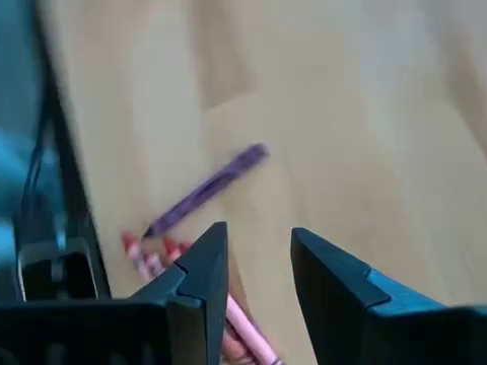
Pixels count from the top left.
How much does the wrist need to advance for the fingertips to be even with the single purple crayon at pixel 211,188 (m)? Digits only.
Answer:
0.076
I need to line up with the single purple crayon at pixel 211,188. How far sideways (m)? Digits only. Use signs: + is right.
Answer:
-0.024
